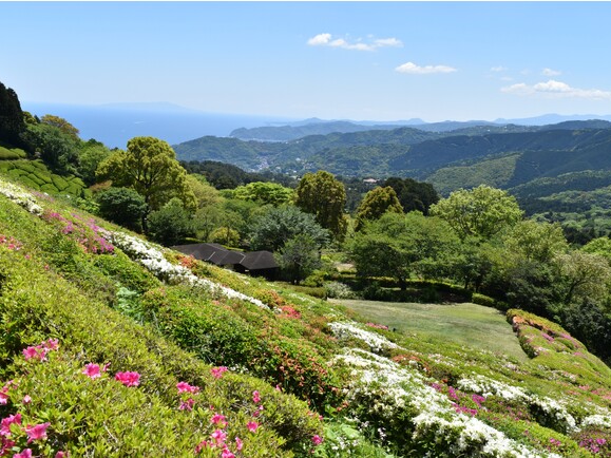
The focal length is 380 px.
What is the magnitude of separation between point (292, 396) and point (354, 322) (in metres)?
12.0

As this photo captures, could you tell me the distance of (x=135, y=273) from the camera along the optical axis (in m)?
11.3

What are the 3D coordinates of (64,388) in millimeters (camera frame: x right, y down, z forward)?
(-2661, 1771, 4183)

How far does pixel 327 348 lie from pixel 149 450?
8852 millimetres

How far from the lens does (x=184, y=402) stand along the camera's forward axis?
5.05m

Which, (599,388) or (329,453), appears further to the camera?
(599,388)

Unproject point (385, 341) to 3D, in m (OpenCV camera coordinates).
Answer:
(3.28, 4.59, 15.28)

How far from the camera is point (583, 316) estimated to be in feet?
114

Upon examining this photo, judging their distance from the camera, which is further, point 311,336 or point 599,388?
point 599,388

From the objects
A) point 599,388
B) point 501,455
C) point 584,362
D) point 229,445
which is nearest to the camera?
point 229,445

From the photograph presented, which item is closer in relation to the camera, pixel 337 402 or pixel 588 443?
pixel 337 402

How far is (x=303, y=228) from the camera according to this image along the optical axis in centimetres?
4375

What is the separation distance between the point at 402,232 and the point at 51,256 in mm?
37300

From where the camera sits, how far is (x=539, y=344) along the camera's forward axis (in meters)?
25.0

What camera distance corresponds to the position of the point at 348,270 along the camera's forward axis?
157 ft

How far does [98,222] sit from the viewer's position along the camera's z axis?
836 inches

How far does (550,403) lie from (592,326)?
2879 centimetres

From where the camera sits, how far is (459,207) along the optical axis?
5876 centimetres

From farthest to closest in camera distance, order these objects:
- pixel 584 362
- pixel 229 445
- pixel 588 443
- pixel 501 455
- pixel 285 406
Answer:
pixel 584 362, pixel 588 443, pixel 501 455, pixel 285 406, pixel 229 445

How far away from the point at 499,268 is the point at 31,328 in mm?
44290

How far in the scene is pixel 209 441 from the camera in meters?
4.21

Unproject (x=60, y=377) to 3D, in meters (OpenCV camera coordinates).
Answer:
(-2.80, 1.70, 4.33)

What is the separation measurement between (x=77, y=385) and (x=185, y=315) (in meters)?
4.60
